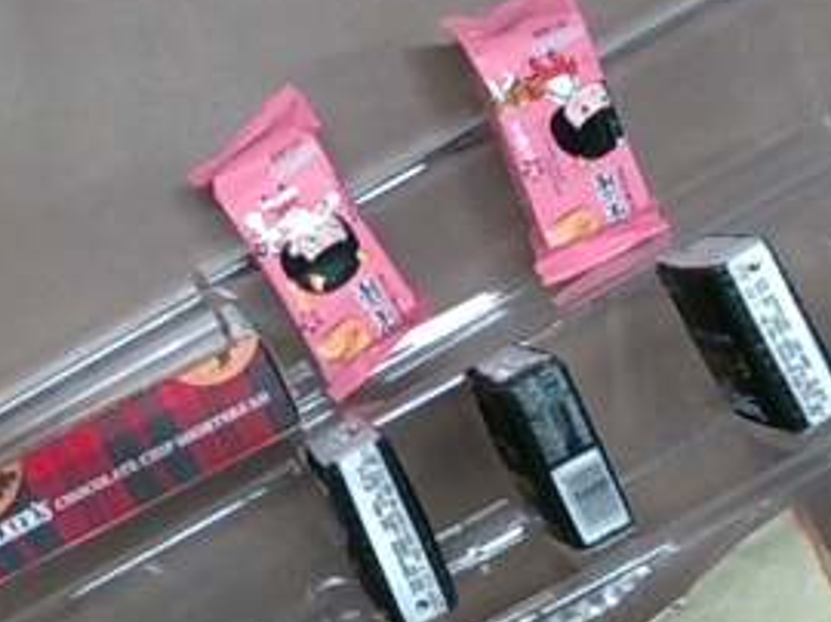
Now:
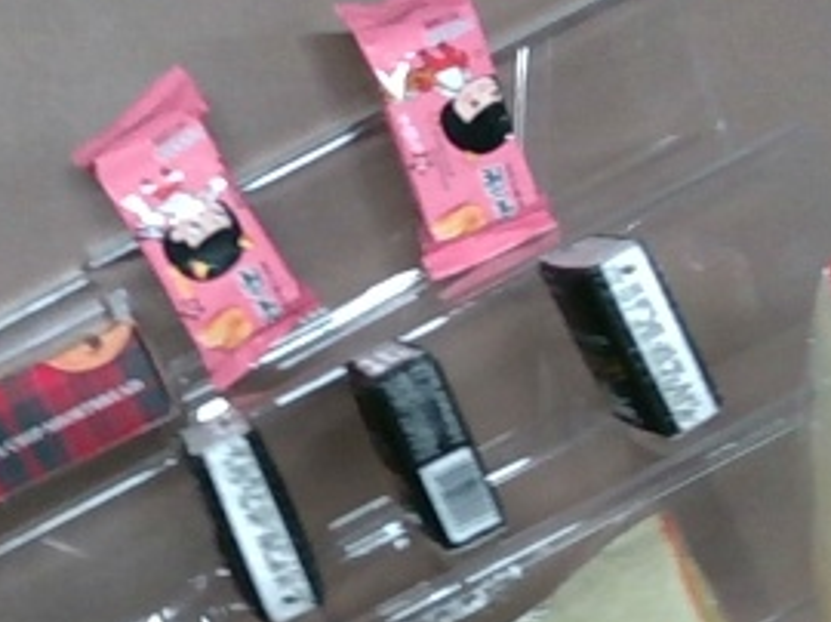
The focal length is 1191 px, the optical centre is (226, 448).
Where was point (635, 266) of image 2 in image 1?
[760, 263]
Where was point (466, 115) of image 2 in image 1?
[576, 121]
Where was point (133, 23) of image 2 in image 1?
[240, 44]
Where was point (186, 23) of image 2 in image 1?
[291, 42]
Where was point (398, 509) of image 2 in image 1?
[520, 513]
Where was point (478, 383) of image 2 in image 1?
[598, 385]
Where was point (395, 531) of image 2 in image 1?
[517, 536]
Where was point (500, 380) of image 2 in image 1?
[617, 382]
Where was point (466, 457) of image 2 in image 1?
[595, 458]
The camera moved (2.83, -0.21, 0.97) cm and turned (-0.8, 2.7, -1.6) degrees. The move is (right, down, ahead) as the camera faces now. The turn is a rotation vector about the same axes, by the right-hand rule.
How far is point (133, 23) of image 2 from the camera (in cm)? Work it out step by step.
In image 1: (240, 44)
Lens distortion: small
Without the rotation = (240, 44) rotated by (0.8, -2.7, 1.6) degrees = (195, 25)
Shift in x = 195 - 133 = 62 px
Pixels from centre = 195 - 226 = -31 px
Depth = (focal length * move right - pixels from centre * move ahead) / shift = (1191 * 2.83 - (-31) * 0.97) / 62 = (3370.53 - (-30.07)) / 62 = 3400.6 / 62 = 54.8 cm
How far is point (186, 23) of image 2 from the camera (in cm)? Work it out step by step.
In image 1: (291, 42)
Lens distortion: small
Without the rotation = (291, 42) rotated by (0.8, -2.7, 1.6) degrees = (247, 25)
Shift in x = 247 - 186 = 61 px
Pixels from centre = 247 - 226 = 21 px
Depth = (focal length * move right - pixels from centre * move ahead) / shift = (1191 * 2.83 - 21 * 0.97) / 61 = (3370.53 - 20.37) / 61 = 3350.16 / 61 = 54.9 cm
